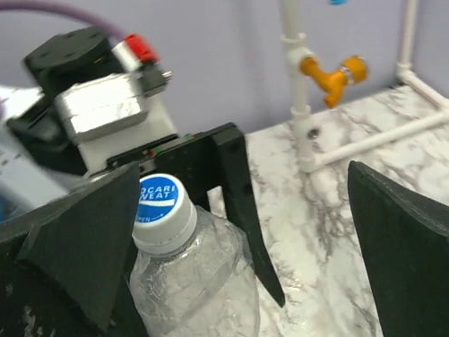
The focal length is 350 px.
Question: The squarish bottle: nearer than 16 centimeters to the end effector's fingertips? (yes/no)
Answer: Yes.

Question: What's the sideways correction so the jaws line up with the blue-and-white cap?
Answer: 3.4 centimeters left.

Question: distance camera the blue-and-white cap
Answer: 15.2 centimeters.

